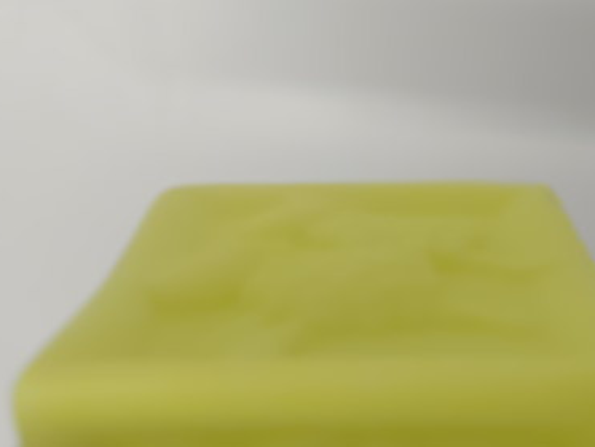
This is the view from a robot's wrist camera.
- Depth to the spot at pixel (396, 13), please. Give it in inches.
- ~12.6 inches.
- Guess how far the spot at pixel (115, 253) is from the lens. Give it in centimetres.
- ~36.2 centimetres.
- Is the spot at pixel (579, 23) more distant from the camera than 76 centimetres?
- Nope.
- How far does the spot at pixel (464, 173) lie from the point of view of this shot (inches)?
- ~13.2 inches.
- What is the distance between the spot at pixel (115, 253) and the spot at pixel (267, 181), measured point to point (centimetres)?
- ~7.5 centimetres.
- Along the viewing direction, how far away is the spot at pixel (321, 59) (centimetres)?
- ~32.8 centimetres.
